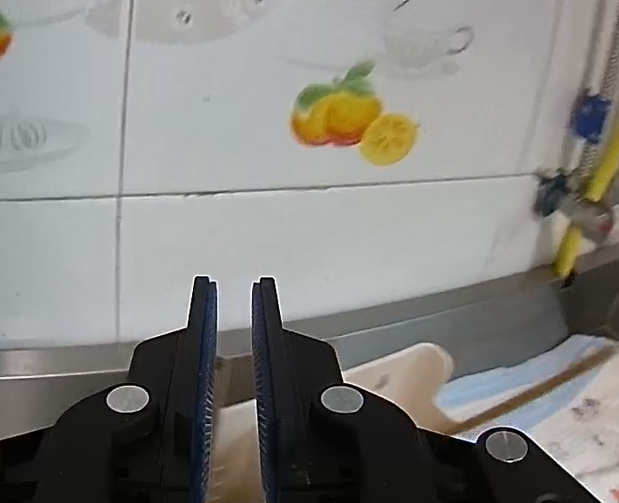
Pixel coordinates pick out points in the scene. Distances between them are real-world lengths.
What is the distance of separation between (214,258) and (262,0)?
0.163 meters

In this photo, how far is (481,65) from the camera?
0.361 meters

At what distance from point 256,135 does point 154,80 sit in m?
0.071

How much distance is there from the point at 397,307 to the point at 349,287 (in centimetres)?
5.6

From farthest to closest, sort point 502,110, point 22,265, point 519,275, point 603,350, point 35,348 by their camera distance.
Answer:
1. point 603,350
2. point 519,275
3. point 502,110
4. point 35,348
5. point 22,265

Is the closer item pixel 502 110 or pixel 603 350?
pixel 502 110

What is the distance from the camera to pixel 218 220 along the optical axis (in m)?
0.327

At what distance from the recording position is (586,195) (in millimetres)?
441

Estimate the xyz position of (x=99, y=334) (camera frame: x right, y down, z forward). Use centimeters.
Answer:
(-13.6, 5.8, 33.4)

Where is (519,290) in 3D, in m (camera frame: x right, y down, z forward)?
(0.208, 0.044, 0.503)

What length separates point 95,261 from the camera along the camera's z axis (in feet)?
0.995

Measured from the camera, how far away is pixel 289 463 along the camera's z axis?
7.2 cm

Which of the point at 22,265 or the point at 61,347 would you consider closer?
the point at 22,265

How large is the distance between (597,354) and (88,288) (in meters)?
0.554

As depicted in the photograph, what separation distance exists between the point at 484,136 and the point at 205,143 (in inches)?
8.85

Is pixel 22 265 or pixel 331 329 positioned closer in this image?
pixel 22 265

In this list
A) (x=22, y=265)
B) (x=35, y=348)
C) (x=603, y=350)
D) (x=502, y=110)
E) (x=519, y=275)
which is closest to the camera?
(x=22, y=265)

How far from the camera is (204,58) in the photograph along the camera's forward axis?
0.268 m

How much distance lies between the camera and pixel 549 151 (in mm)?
452

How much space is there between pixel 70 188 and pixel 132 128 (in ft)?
0.159

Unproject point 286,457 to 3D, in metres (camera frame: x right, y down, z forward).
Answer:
(-0.003, 0.030, 0.073)

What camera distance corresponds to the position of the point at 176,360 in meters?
0.091

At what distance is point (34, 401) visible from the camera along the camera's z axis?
0.305 m
